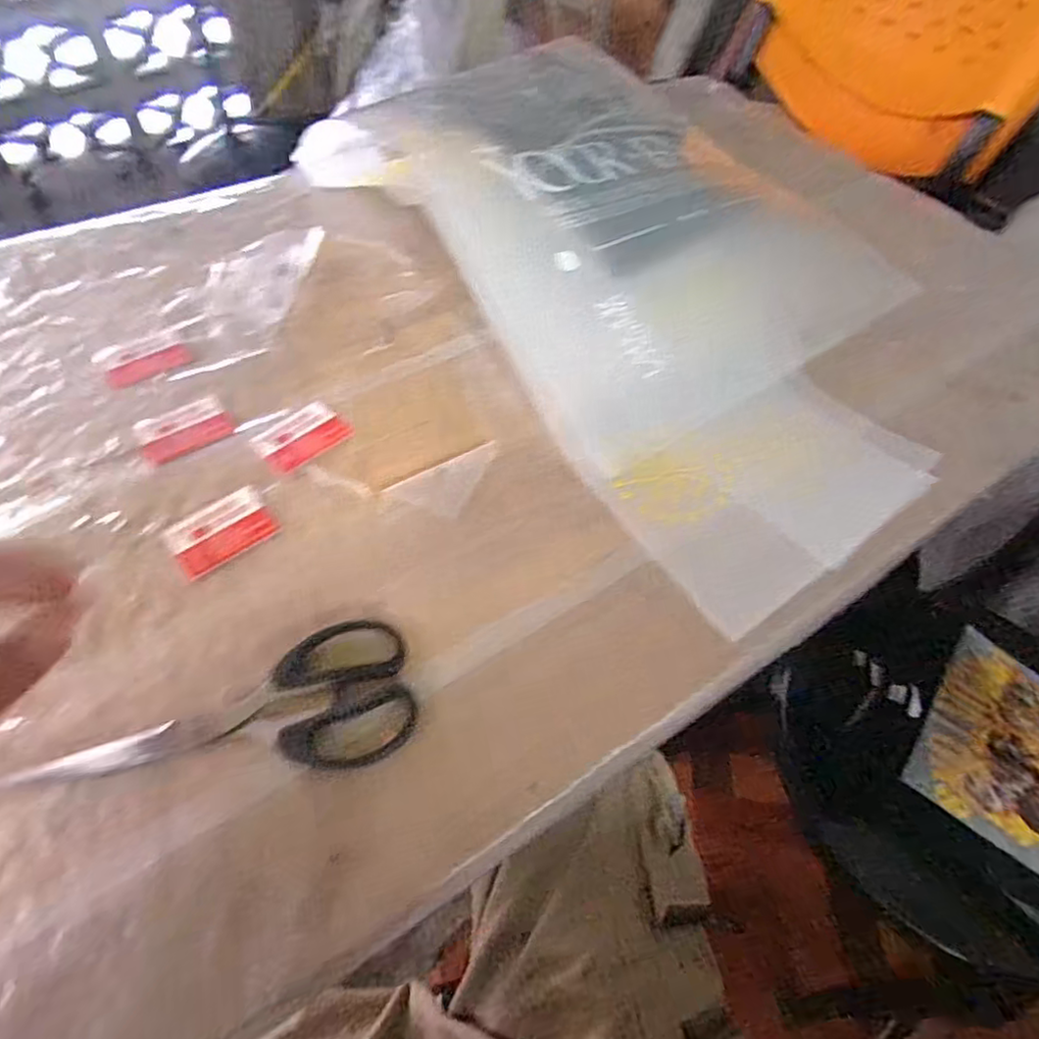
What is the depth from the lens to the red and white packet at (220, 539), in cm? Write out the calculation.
Edge pixels: (174, 558), (267, 506)
Physical span across the view: about 6.0 cm
Span in the image = sqrt((267 - 174)^2 + (558 - 506)^2) = 107 px
Focal length: about 620 px
Distance from the camera = focal length * physical span / span in the image = 620 * 6.0 / 107 = 34.8 cm
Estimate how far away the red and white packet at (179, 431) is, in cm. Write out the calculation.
Edge pixels: (141, 451), (231, 416)
Physical span across the view: about 6.1 cm
Span in the image = sqrt((231 - 141)^2 + (451 - 416)^2) = 97 px
Distance from the camera = focal length * physical span / span in the image = 620 * 6.1 / 97 = 39.0 cm
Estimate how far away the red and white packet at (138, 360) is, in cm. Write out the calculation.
Edge pixels: (100, 371), (189, 348)
Physical span across the view: about 6.2 cm
Span in the image = sqrt((189 - 100)^2 + (371 - 348)^2) = 92 px
Distance from the camera = focal length * physical span / span in the image = 620 * 6.2 / 92 = 41.8 cm
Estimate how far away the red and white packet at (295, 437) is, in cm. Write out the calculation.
Edge pixels: (265, 461), (340, 416)
Physical span across the view: about 5.5 cm
Span in the image = sqrt((340 - 265)^2 + (461 - 416)^2) = 87 px
Distance from the camera = focal length * physical span / span in the image = 620 * 5.5 / 87 = 39.2 cm
